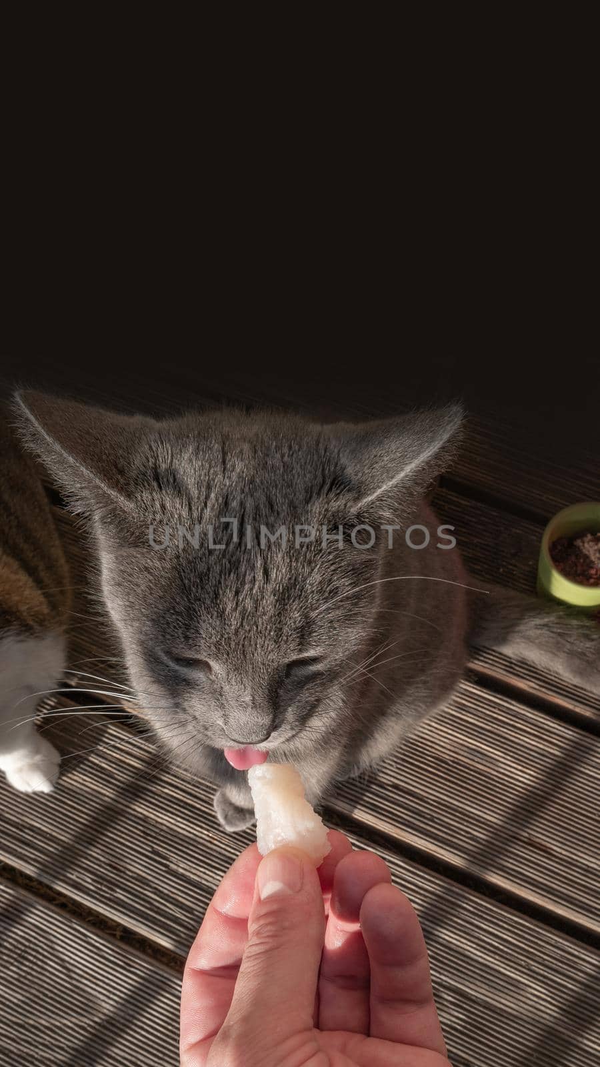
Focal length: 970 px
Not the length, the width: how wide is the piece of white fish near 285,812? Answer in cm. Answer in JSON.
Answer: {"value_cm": 1.8}
